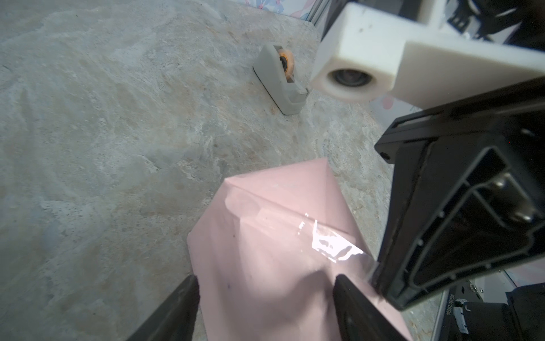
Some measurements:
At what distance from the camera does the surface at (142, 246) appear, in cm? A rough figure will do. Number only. 18
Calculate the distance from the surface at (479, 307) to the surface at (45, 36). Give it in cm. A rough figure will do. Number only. 69
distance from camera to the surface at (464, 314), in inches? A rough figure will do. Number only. 12
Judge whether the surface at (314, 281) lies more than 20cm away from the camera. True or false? false
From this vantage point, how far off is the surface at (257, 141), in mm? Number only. 296
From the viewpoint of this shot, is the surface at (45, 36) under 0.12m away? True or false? false
